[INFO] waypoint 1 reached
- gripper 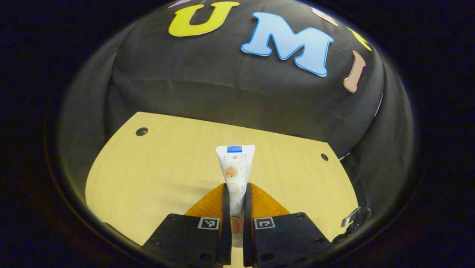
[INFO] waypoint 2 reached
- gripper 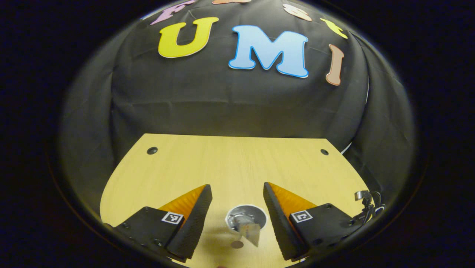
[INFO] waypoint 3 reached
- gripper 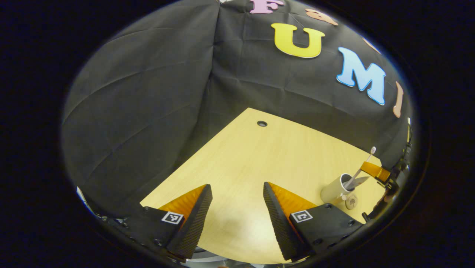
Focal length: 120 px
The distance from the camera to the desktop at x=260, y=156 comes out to 18.3 inches.
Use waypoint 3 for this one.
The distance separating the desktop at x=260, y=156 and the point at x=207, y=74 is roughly 32.9 inches.
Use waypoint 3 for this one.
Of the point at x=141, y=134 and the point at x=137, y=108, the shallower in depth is the point at x=137, y=108.
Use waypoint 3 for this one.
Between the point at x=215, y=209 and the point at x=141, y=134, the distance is 26.8 inches.
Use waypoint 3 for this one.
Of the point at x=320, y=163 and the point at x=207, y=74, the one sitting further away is the point at x=207, y=74.
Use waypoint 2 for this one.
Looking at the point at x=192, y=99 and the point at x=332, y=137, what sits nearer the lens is the point at x=192, y=99.
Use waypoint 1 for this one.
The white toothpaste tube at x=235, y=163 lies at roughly 4.7 inches from the camera.
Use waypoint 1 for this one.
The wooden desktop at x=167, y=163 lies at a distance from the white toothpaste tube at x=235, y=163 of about 12.2 inches.
